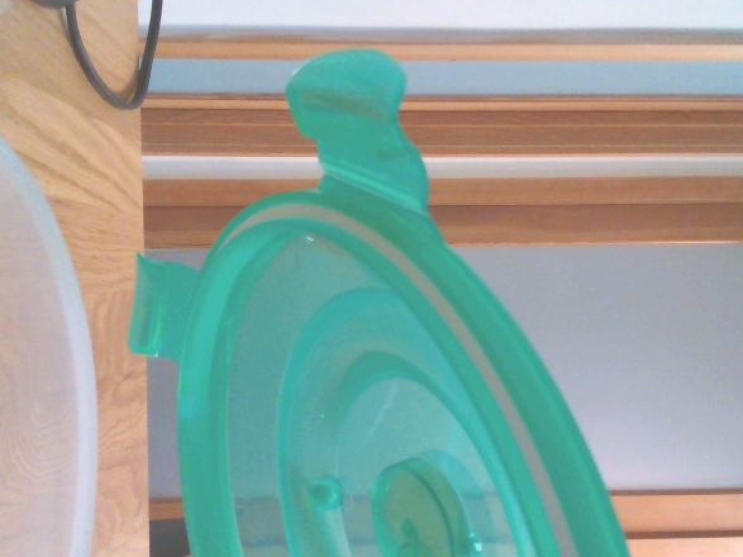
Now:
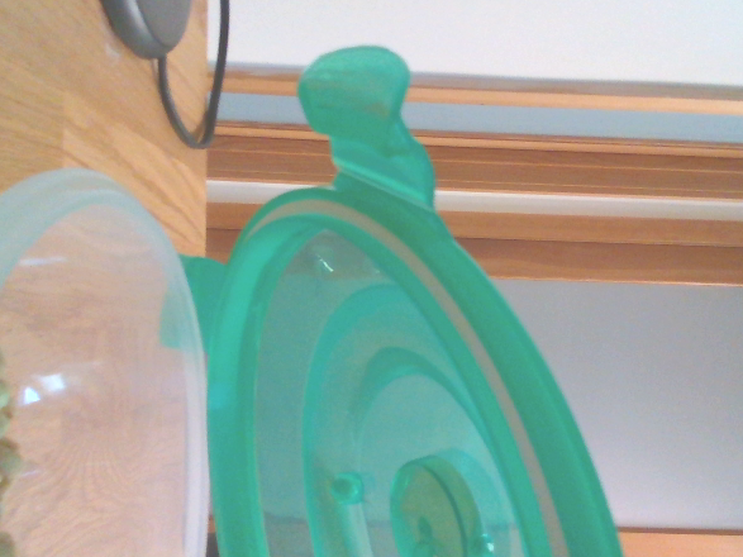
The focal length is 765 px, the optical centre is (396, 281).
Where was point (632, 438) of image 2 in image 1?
[624, 401]
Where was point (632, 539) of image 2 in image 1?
[623, 503]
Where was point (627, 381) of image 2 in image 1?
[618, 344]
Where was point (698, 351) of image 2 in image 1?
[689, 310]
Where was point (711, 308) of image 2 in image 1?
[703, 266]
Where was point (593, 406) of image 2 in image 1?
[584, 370]
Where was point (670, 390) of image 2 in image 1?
[662, 351]
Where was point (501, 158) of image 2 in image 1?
[484, 120]
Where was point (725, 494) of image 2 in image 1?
[720, 453]
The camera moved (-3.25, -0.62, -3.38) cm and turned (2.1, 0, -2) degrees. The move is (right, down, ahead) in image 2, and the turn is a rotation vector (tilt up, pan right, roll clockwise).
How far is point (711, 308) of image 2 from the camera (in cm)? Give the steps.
Same point in image 1: (703, 266)
Lens distortion: small
Without the rotation = (703, 266) rotated by (-2.1, 0, 2) degrees = (703, 305)
Disparity in x = 703 - 711 = -8 px, too small to triangulate
Depth: about 179.2 cm
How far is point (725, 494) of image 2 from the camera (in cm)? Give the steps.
Same point in image 1: (720, 453)
Lens distortion: small
Without the rotation = (720, 453) rotated by (-2.1, 0, 2) degrees = (716, 494)
Disparity in x = 716 - 725 = -9 px, too small to triangulate
Depth: about 172.9 cm
